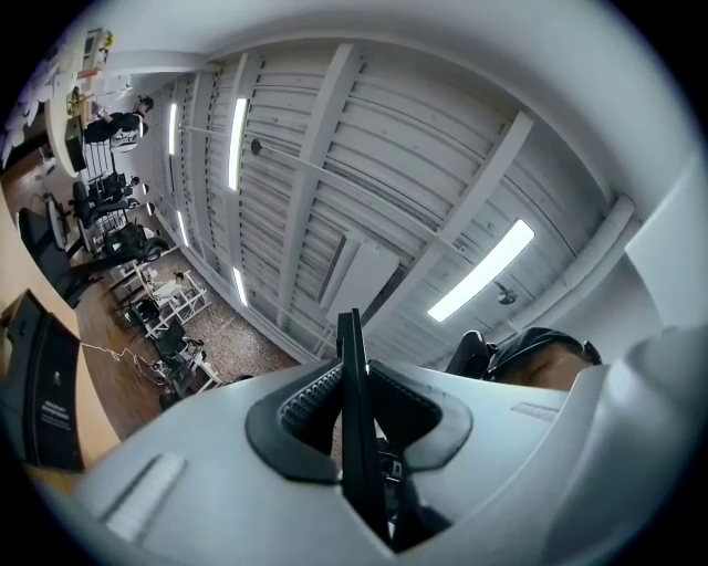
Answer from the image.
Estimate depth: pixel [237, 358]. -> approx. 133.3 inches
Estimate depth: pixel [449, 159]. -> approx. 50.7 inches
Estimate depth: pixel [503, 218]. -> approx. 51.4 inches
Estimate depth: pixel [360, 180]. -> approx. 70.2 inches
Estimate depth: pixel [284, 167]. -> approx. 80.7 inches
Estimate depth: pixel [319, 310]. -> approx. 134.7 inches
